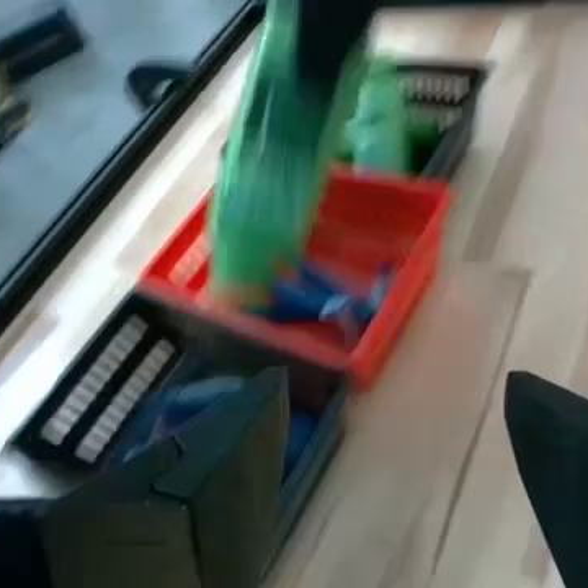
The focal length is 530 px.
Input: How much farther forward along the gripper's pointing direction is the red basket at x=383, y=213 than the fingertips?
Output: Around 21.3 centimetres to go.
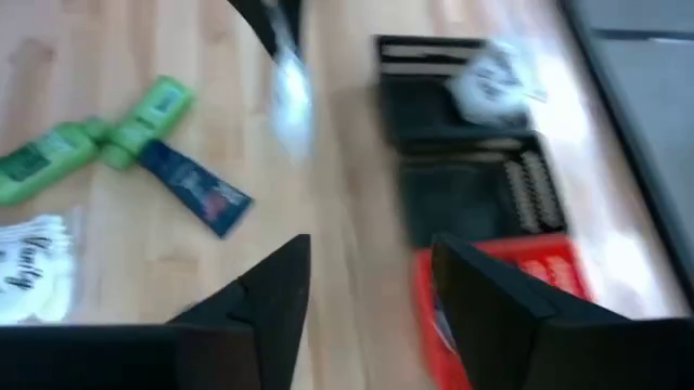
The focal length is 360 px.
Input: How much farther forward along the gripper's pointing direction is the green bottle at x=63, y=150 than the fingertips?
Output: Around 19.6 centimetres to go.
